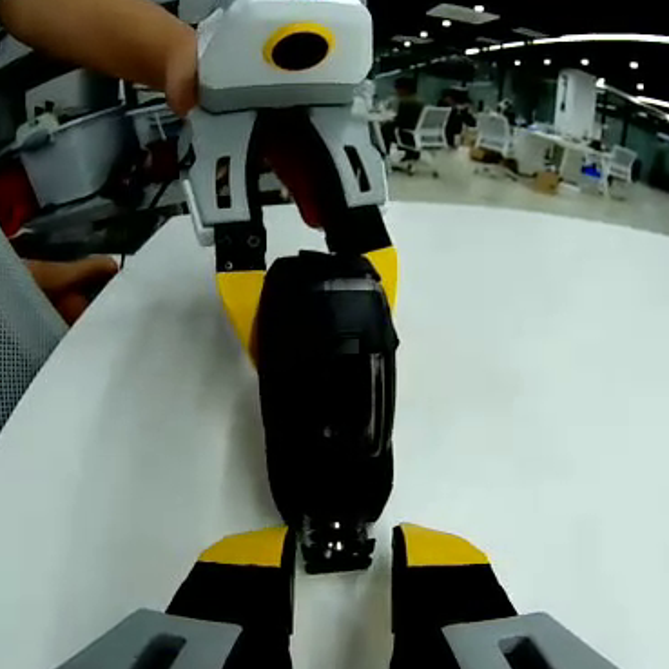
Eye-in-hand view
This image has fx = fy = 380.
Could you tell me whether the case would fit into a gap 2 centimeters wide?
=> no
